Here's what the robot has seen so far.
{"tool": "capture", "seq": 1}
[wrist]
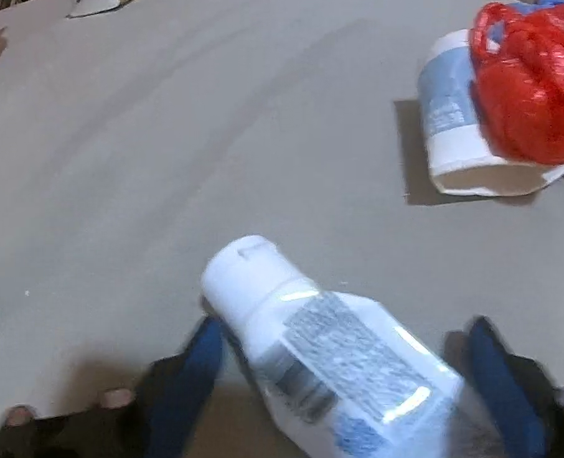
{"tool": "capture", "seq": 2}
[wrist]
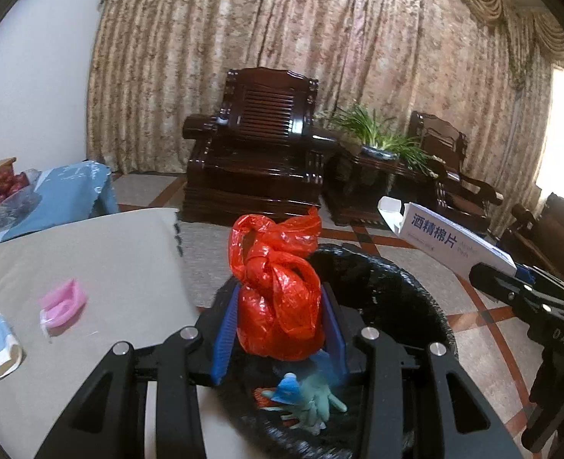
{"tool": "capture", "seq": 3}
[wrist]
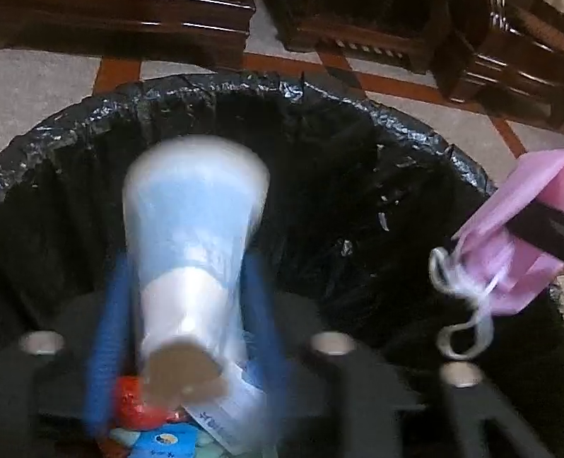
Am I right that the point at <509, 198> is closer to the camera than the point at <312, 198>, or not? yes
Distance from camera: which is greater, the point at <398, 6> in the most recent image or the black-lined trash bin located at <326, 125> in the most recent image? the point at <398, 6> in the most recent image
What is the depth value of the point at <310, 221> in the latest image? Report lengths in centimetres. 31.6cm
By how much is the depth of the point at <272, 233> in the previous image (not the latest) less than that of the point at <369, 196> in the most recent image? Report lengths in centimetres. 16.8cm
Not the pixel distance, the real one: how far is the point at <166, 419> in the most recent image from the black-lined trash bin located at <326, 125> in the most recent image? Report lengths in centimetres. 26.1cm
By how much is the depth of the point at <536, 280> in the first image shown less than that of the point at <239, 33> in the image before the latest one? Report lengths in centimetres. 126.8cm
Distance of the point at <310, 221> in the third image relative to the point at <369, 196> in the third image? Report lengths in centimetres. 4.7cm
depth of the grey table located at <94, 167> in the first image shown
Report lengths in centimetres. 18.0cm
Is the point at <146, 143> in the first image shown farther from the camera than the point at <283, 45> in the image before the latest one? no
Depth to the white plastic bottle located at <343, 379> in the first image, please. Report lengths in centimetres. 9.5cm
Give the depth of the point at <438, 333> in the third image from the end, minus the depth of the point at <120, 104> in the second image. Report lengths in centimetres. -148.3cm
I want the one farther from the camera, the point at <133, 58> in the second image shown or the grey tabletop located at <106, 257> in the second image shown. the point at <133, 58> in the second image shown
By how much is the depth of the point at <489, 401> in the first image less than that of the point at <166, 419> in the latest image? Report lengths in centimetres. 24.6cm
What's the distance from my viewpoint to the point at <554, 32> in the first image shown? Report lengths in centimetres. 11.5cm
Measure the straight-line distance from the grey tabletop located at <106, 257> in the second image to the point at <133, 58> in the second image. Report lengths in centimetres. 221.5cm
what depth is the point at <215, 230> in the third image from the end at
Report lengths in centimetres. 15.0cm
